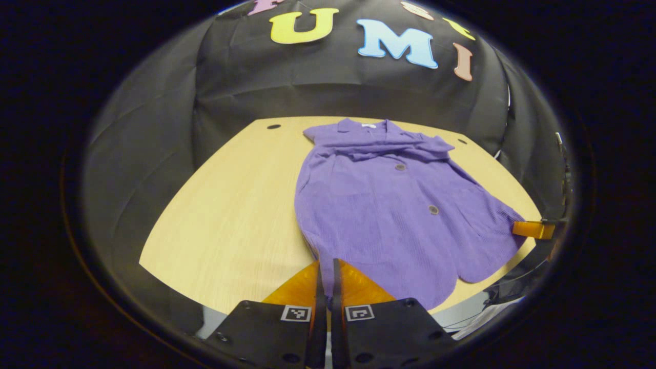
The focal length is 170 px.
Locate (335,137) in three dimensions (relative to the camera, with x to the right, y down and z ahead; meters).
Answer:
(0.023, -0.165, 0.450)

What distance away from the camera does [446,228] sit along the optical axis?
0.759ft

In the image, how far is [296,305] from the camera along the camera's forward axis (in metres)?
0.072

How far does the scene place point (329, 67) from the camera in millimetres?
568

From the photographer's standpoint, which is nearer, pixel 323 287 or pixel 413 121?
pixel 323 287

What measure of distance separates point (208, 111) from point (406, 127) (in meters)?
1.154

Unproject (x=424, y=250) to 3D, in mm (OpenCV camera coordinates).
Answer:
(148, 108, 202)

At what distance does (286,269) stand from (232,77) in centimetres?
101.2

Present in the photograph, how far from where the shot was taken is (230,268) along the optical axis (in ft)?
0.609

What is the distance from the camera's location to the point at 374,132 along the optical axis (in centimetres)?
56.4

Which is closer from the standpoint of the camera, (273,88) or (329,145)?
(329,145)

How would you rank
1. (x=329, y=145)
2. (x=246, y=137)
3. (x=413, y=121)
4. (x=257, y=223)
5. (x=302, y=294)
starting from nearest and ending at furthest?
(x=302, y=294) < (x=257, y=223) < (x=329, y=145) < (x=246, y=137) < (x=413, y=121)

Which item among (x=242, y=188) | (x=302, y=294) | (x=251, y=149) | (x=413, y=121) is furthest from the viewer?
(x=413, y=121)

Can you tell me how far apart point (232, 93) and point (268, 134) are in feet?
1.541

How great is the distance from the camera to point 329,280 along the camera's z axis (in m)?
0.108

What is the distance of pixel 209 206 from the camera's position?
285mm

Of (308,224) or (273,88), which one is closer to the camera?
(308,224)

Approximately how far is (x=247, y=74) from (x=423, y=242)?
1.029 metres

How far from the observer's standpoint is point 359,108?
73.1cm

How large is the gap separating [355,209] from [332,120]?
60.0 cm

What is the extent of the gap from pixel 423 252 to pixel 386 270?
0.226ft

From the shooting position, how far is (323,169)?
1.197 ft

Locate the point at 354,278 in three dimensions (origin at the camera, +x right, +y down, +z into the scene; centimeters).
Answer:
(2.1, 8.1, 11.0)
